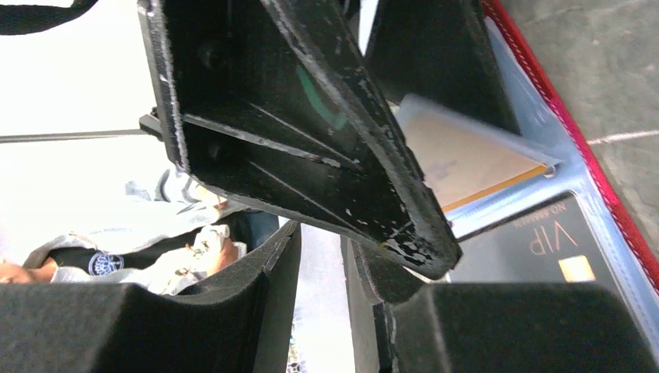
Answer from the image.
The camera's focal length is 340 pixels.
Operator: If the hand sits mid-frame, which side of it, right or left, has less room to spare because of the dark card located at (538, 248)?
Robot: right
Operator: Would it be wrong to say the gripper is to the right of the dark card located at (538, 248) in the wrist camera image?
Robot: yes
